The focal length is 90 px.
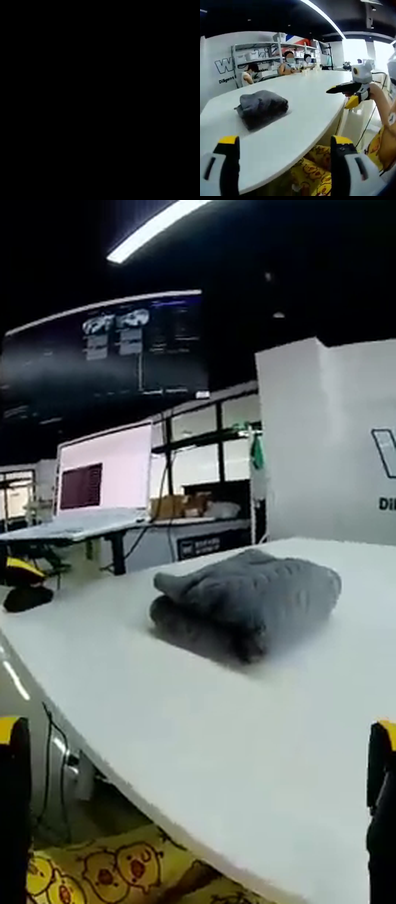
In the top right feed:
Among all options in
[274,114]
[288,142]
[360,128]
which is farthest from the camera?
[360,128]

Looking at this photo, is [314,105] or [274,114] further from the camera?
[314,105]

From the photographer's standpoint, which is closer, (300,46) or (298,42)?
(300,46)

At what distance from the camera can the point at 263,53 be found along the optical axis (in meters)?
3.07

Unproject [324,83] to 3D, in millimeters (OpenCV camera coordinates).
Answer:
(248, -136, 760)

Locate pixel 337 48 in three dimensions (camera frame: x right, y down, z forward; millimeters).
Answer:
(3050, -3672, 5176)

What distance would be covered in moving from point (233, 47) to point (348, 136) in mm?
3331

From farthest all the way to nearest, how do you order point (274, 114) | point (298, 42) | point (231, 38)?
point (298, 42) → point (231, 38) → point (274, 114)

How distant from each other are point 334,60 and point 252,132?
6.84 m

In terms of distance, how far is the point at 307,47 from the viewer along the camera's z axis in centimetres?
427.8

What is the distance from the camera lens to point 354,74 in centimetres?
25.7

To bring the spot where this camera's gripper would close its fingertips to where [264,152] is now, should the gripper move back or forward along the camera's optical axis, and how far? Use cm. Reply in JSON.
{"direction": "forward", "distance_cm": 4.2}

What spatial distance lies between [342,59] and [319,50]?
6.067 feet

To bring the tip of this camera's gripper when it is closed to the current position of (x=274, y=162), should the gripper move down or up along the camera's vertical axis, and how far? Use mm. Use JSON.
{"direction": "down", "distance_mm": 88}

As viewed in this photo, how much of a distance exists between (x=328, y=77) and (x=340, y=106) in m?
0.76

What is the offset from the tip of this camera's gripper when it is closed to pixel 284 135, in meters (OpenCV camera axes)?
(-0.021, 0.054, 0.101)

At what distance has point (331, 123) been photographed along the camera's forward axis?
0.27 meters

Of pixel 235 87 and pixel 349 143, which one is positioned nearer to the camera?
pixel 349 143

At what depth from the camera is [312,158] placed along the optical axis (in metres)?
0.40

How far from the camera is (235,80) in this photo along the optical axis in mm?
2361

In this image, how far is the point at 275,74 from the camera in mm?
2735

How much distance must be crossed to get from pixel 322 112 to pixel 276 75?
2.68m

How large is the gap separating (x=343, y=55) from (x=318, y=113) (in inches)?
258.84

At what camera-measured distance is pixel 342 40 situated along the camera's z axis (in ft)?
15.27

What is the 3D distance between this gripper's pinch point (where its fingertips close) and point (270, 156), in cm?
10.0

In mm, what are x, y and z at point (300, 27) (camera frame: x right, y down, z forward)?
(233, -3688, 3396)

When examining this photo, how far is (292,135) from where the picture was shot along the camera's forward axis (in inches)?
8.85
